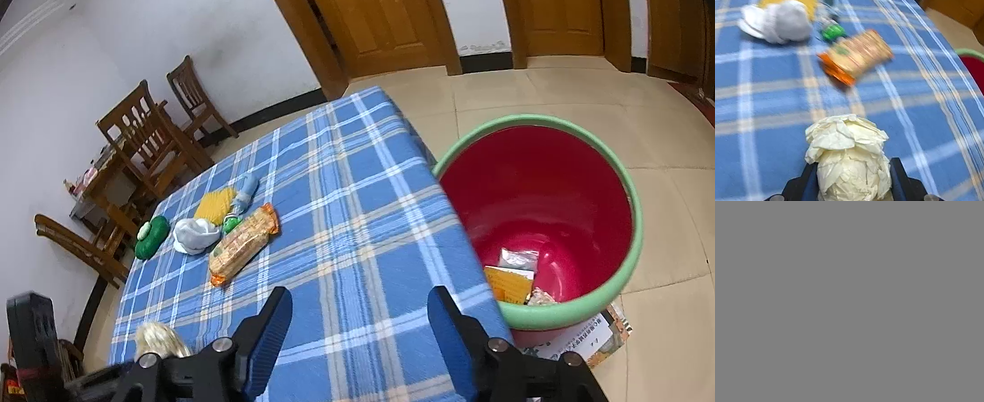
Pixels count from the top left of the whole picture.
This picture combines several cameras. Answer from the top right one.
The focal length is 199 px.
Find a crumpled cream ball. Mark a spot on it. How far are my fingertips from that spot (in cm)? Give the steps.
Where the fingertips would meet: at (856, 163), depth ≈ 13.1 cm
Crumpled cream ball: at (851, 172), depth ≈ 9.8 cm
Ahead = object depth − fingertip depth = 9.8 − 13.1 = -3.3 cm
Right of the fingertips ≈ -0.3 cm
Down from the fingertips ≈ -0.4 cm
Distance = √(ahead² + right² + down²) = √((-3.3)² + (-0.3)² + (-0.4)²) = 3.3 cm
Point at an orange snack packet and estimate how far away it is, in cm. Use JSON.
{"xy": [859, 55], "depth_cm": 20.6}
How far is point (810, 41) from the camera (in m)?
0.226
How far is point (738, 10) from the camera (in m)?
0.221
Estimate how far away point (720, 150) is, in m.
0.134
